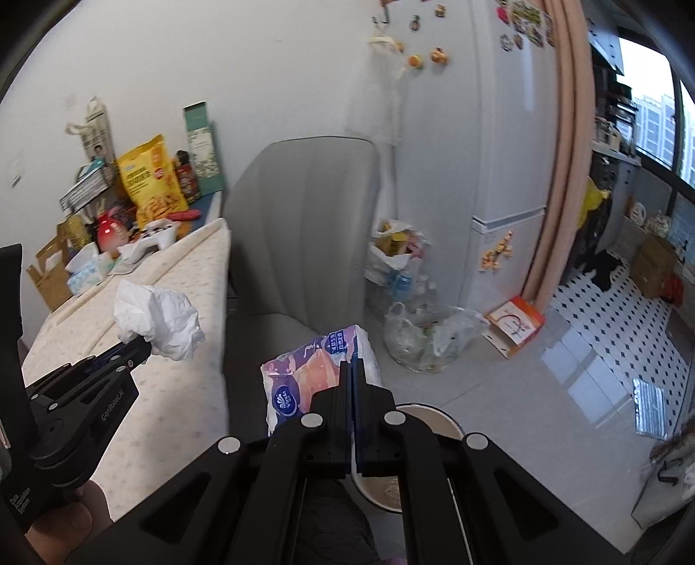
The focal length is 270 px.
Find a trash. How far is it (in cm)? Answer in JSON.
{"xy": [423, 342], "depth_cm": 97.2}
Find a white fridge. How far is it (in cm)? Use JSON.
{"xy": [476, 150], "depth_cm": 64.1}
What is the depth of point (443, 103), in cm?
65.0
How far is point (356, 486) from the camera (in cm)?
42.1
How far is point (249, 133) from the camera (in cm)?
81.4
